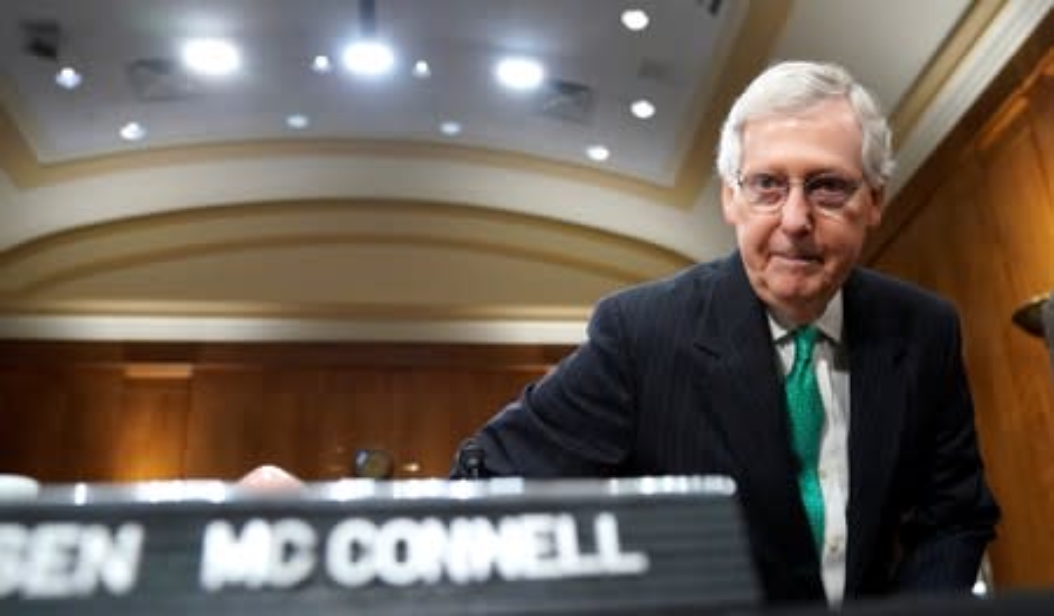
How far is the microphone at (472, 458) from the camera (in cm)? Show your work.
Edges: (471, 437), (471, 479)
Physical span across the line of sight ~ 4.6 cm
Apparent span = 479 - 437 = 42 px
Focal length ~ 1170 px
Distance from the camera = focal length * physical span / apparent span = 1170 * 4.6 / 42 = 128.1 cm
